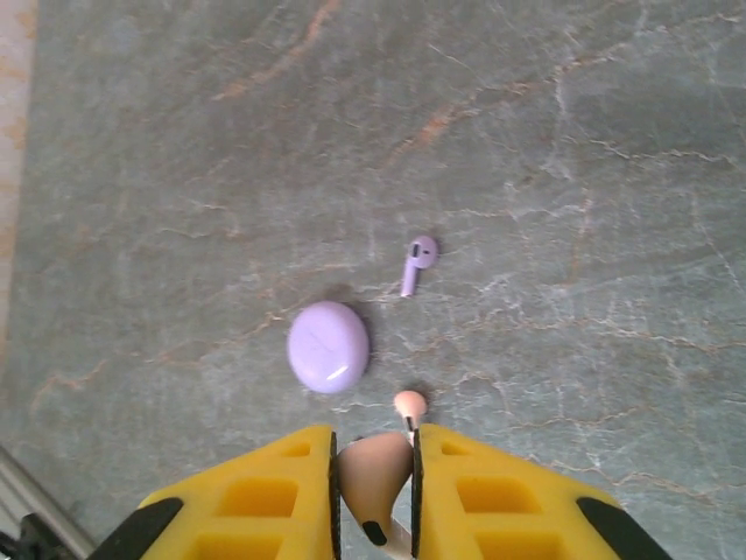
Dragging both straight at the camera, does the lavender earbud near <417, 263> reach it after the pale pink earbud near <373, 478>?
Yes
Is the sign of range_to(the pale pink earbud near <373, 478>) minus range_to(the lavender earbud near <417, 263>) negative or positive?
Negative
